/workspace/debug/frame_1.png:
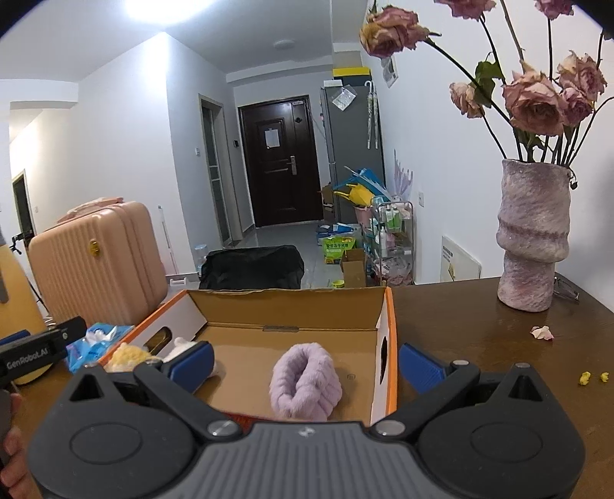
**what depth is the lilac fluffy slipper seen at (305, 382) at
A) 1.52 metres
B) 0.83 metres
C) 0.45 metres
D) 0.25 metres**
D) 0.25 metres

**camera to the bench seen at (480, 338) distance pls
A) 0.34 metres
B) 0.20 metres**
A) 0.34 metres

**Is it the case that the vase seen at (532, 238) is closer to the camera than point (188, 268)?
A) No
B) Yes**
B) Yes

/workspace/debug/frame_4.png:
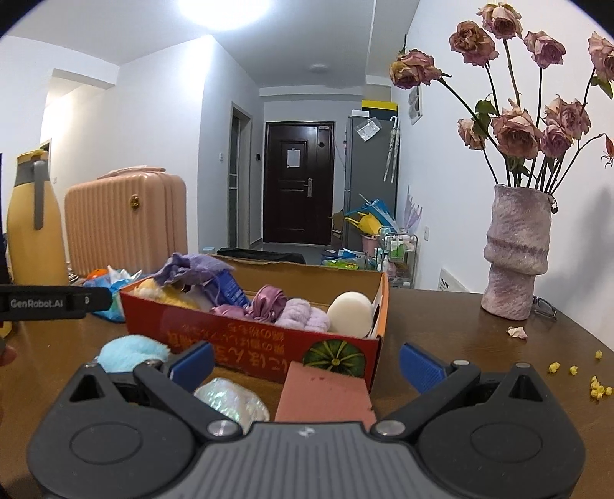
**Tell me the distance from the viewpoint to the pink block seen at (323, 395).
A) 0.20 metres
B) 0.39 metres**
A) 0.20 metres

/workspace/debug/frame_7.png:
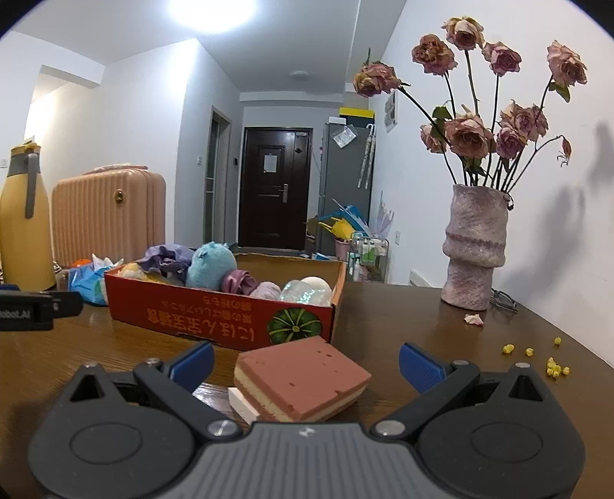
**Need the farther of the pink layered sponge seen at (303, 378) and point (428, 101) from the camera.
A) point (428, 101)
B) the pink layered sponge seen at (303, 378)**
A) point (428, 101)

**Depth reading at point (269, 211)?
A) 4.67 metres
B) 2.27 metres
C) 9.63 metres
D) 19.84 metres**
A) 4.67 metres

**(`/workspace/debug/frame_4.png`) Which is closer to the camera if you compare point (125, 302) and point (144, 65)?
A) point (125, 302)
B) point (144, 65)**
A) point (125, 302)

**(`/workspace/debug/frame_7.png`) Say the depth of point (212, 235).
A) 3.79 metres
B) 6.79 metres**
A) 3.79 metres

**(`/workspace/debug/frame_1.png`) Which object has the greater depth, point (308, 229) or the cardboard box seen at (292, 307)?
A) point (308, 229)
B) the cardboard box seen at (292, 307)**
A) point (308, 229)

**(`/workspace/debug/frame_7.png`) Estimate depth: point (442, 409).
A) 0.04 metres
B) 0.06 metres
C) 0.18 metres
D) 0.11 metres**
B) 0.06 metres

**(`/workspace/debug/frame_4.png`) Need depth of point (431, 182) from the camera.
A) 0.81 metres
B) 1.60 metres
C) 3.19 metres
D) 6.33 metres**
B) 1.60 metres

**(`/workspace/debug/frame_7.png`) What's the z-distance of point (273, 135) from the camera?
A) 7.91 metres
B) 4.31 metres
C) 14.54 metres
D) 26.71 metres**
B) 4.31 metres

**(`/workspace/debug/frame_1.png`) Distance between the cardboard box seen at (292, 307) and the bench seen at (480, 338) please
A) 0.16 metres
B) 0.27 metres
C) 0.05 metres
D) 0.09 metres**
B) 0.27 metres

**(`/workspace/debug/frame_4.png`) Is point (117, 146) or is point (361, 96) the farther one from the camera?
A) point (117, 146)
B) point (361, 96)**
B) point (361, 96)

